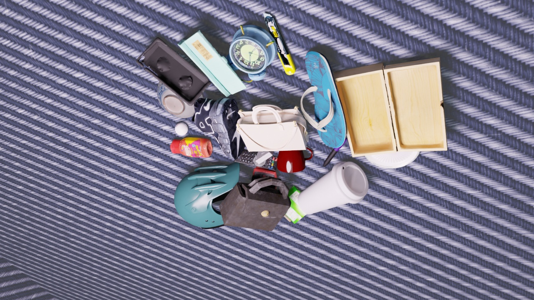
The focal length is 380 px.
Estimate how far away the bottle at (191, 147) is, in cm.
125.7
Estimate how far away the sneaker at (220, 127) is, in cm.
113.8
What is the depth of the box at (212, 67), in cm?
100.5
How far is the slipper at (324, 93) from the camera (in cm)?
100.3
